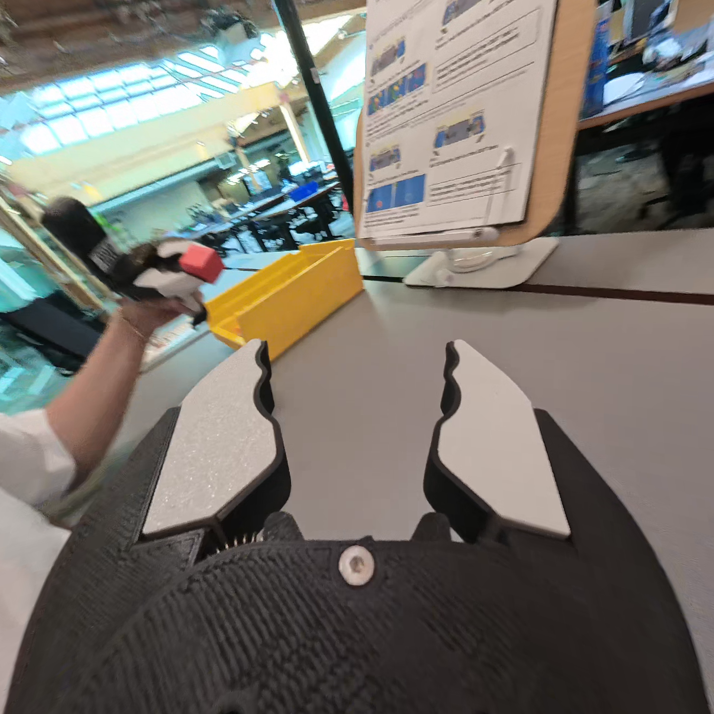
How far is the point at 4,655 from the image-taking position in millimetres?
194

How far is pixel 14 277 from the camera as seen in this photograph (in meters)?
4.650

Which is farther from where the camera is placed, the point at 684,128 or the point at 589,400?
the point at 684,128

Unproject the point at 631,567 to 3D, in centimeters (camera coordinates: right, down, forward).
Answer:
(4.9, 3.7, 5.3)

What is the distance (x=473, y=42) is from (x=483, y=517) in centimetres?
49.9

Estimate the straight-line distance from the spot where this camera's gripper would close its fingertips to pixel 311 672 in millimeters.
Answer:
116

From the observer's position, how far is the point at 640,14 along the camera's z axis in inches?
87.42

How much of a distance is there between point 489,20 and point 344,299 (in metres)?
0.418

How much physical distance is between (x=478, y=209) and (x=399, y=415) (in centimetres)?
27.2

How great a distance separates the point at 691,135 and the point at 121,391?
5.973 ft

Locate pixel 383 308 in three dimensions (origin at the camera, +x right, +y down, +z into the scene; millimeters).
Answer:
(48, -87, 538)

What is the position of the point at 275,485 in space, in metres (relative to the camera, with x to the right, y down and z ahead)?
(-0.020, 0.031, 0.072)

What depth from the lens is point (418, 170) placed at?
430mm

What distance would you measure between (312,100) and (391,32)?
0.492 m

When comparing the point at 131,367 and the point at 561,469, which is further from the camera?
the point at 131,367

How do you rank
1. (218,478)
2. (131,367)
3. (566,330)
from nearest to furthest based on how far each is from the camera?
(218,478), (566,330), (131,367)

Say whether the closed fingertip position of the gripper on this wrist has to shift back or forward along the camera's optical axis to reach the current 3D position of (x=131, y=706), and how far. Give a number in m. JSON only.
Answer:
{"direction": "back", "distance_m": 0.108}

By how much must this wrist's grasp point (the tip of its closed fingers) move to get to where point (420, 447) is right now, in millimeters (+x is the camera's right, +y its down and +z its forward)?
(59, 92, 136)

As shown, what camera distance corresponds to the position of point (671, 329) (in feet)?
0.921

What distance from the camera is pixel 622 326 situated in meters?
0.306

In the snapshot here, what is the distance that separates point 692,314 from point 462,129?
1.051 ft

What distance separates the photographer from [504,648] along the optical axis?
0.041 metres

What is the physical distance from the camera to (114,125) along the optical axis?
4.878 meters

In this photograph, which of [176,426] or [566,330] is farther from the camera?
[566,330]

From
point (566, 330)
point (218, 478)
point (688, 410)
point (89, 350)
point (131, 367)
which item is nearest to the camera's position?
point (218, 478)

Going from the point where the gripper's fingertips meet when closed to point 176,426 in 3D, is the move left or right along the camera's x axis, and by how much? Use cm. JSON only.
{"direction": "left", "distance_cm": 4.9}

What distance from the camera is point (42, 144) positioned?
4.664m
